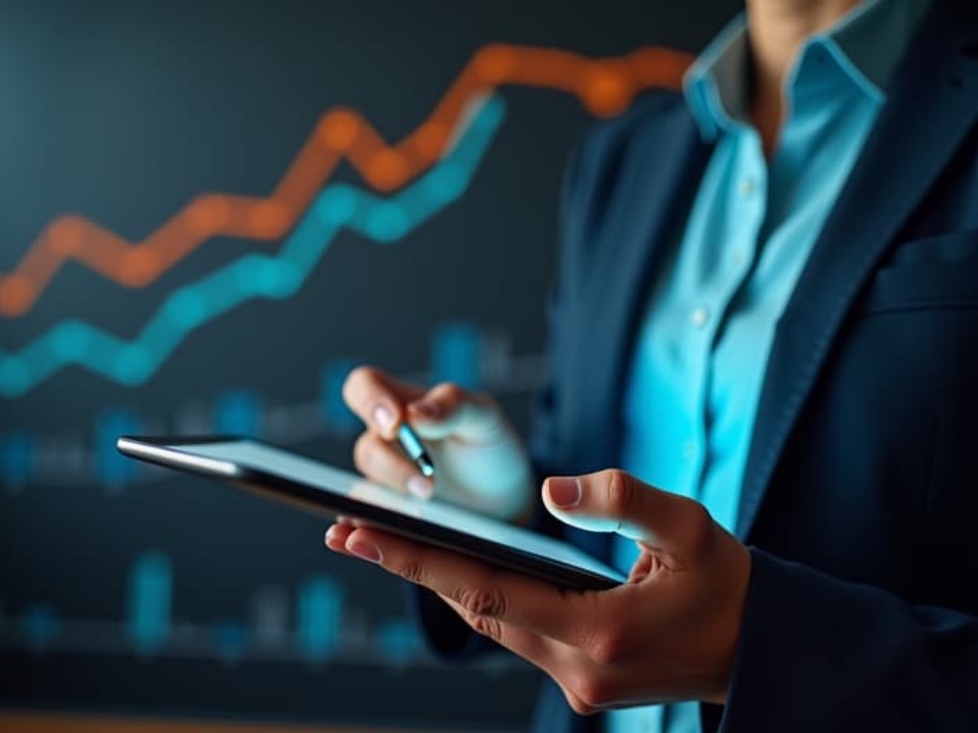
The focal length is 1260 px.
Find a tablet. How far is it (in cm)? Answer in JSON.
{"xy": [375, 507], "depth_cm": 49.1}
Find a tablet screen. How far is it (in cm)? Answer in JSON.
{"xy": [384, 499], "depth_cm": 57.2}
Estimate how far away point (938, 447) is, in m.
0.61
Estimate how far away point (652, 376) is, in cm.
76.5
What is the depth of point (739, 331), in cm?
71.1
